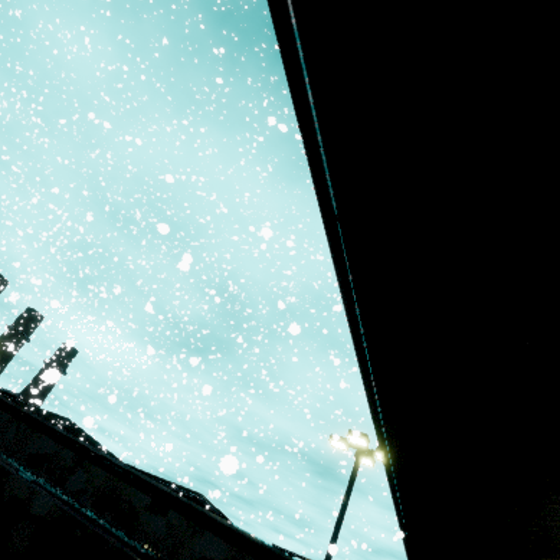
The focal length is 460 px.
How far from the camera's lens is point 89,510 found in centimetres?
88

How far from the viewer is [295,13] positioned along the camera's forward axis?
1.92 m

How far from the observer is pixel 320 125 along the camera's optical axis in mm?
2261

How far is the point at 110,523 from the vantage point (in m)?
0.85

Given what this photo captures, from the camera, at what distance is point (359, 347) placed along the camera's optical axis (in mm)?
3633

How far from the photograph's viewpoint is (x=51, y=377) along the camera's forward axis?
387 cm

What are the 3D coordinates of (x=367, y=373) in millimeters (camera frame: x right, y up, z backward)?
(730, -788, -3879)

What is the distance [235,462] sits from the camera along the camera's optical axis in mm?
3394

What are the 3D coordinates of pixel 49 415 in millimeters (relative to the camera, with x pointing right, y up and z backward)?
(-34100, -19860, -66260)

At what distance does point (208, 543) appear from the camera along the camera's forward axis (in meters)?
0.78

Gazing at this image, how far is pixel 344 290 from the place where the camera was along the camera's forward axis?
317 centimetres
